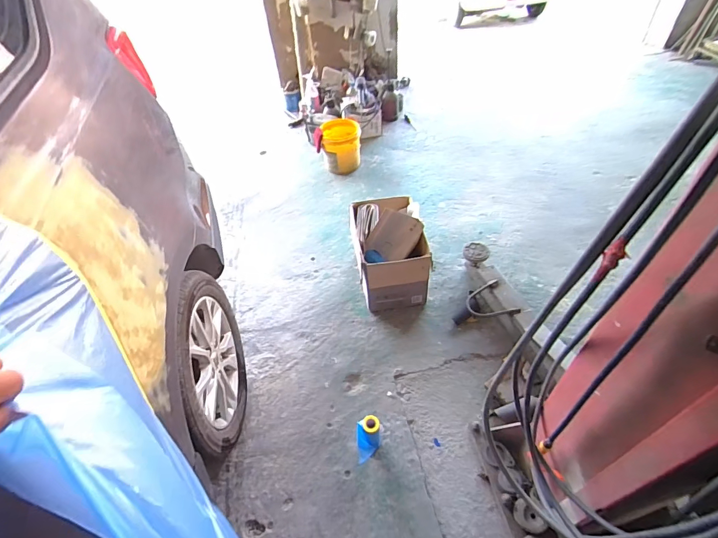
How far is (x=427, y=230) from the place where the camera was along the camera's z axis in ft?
7.03

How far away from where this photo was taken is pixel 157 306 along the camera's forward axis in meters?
0.88

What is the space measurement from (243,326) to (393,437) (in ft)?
2.74

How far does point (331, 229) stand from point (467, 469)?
1381 millimetres

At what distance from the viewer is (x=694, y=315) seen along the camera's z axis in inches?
21.83

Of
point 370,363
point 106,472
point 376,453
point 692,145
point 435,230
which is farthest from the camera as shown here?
point 435,230

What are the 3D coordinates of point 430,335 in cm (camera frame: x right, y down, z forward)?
(30.7, 28.2, 165.8)

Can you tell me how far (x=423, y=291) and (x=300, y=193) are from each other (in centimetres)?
115.9

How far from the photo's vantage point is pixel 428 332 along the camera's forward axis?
167.1 centimetres

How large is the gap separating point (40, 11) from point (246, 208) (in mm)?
1579

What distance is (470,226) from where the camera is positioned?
7.204 feet

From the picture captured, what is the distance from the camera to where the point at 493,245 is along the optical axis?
6.890 feet

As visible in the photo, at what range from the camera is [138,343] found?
2.606 feet

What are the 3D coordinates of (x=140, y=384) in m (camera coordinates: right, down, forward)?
(-0.438, 0.230, 0.777)

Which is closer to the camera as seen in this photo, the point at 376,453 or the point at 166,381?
the point at 166,381

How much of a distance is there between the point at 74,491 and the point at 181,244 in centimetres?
83.6

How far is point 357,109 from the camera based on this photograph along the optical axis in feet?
9.05

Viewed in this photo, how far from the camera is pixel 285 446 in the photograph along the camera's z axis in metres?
1.40

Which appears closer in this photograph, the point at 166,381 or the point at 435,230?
the point at 166,381

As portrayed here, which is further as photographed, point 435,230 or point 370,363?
point 435,230

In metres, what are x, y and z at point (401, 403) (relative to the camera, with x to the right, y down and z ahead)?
(0.162, 0.514, 1.488)

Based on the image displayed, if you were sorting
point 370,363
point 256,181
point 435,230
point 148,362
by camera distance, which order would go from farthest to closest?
point 256,181, point 435,230, point 370,363, point 148,362

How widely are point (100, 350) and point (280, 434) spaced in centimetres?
98.9
